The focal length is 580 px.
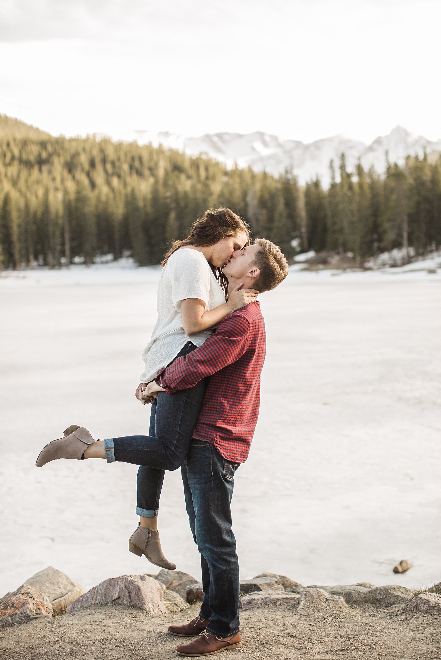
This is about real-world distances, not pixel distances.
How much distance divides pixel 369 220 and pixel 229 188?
22.7 meters

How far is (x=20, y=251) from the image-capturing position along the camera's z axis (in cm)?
6816

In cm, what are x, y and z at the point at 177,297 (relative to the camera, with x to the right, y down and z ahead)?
(-18, -13, 238)

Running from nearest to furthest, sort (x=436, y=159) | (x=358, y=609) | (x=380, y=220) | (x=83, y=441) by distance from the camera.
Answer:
(x=83, y=441) → (x=358, y=609) → (x=380, y=220) → (x=436, y=159)

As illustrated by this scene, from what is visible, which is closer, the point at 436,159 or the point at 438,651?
the point at 438,651

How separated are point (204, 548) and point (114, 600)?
1.15 meters

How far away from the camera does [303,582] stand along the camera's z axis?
4.07 meters

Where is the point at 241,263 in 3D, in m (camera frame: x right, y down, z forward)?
(0.09, -0.29, 2.52)

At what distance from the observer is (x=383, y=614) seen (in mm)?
3128

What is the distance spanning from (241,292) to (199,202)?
216 ft

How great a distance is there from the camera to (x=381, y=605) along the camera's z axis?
333cm

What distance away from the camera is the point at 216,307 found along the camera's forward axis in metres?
2.48

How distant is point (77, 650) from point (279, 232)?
59.6m

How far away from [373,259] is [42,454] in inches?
2116

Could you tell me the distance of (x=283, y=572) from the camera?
4205mm

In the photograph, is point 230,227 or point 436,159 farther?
point 436,159

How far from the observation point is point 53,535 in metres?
4.64

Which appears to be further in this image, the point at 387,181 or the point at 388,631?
the point at 387,181

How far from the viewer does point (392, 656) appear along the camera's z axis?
249cm

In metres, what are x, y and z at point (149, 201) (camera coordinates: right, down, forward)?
(-8.58, -15.51, 69.87)

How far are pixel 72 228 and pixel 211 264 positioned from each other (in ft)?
235

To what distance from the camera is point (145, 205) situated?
6986 centimetres

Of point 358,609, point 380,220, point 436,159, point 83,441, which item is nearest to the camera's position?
point 83,441
